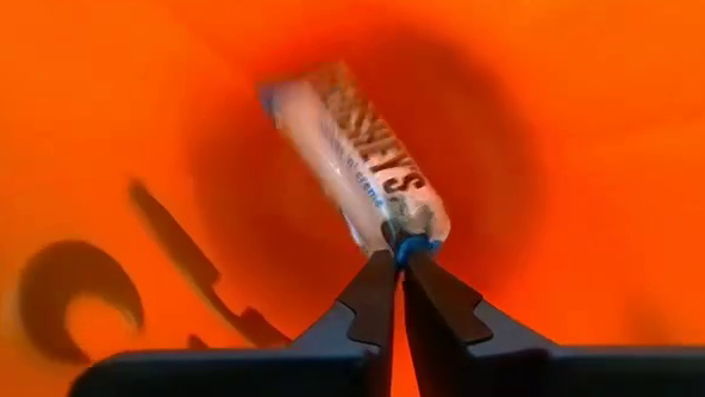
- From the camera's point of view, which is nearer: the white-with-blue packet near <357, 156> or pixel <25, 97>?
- pixel <25, 97>
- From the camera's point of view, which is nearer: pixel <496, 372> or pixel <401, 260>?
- pixel <496, 372>
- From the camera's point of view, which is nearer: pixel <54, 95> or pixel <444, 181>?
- pixel <54, 95>
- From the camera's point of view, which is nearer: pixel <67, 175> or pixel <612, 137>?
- pixel <67, 175>
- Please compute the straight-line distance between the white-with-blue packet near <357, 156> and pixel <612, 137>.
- 8.6 centimetres
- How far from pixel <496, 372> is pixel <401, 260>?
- 5.1 centimetres
